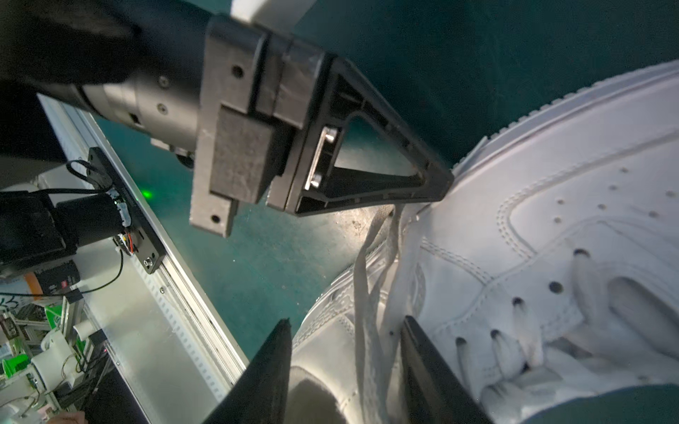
Operator: How far across, left or right, is the shoe seen at (551, 184) from the jaws?
Robot: right: 0.088 m
Operator: What distance separates the shoe seen at (551, 184) from the camera?
Robot: 0.099 m
Operator: Self-check: in my camera frame, up or down to aim at the shoe seen at (551, 184)?
Robot: up
